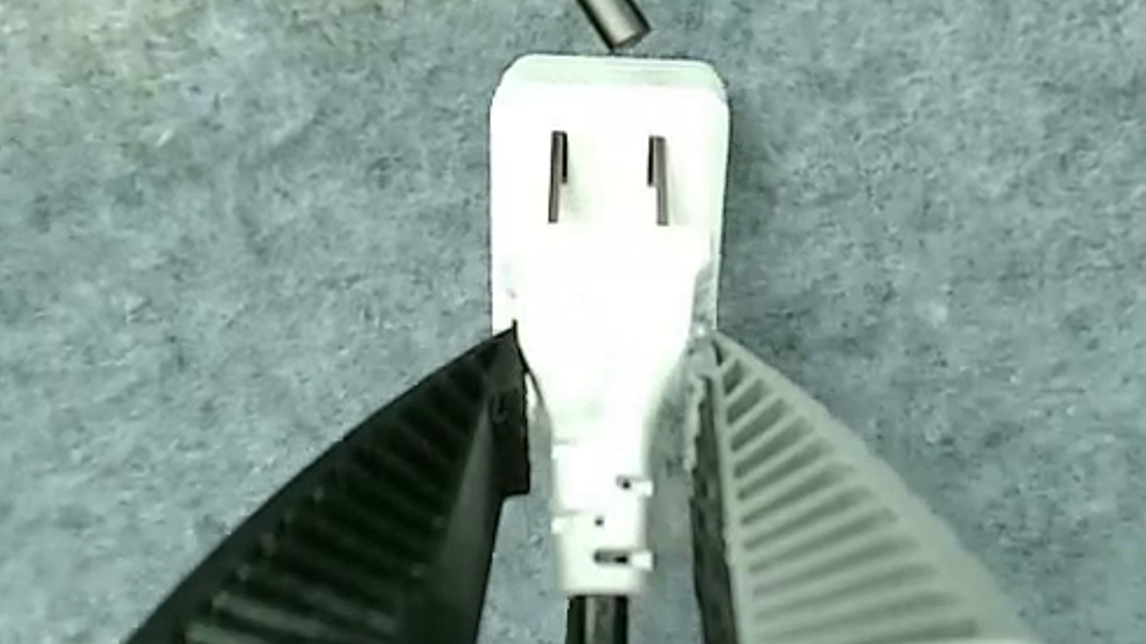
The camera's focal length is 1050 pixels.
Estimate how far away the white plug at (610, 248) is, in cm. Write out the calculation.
Real span ≈ 6.4 cm
Endpoints: (610, 59), (610, 596)
Span in pixels = 596 - 59 = 537 px
Distance = focal length * real span / span in pixels = 1050 * 6.4 / 537 = 12.5 cm
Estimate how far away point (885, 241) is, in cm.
15.7
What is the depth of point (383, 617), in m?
0.087
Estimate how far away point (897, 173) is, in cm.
15.3
